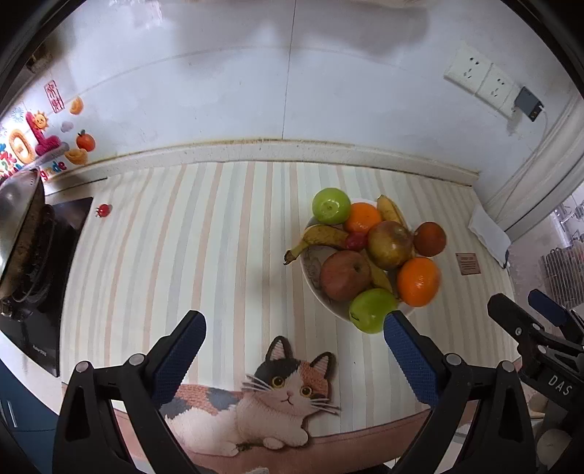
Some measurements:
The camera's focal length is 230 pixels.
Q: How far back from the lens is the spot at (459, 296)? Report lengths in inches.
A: 12.6 in.
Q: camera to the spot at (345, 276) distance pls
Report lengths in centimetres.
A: 24.9 cm.
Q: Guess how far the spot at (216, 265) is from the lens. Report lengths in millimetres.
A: 310 mm.
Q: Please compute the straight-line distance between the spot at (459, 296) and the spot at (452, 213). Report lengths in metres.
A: 0.195 m.
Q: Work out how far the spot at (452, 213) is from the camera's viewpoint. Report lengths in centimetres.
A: 40.7 cm.
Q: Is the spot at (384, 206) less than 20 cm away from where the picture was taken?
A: Nope.
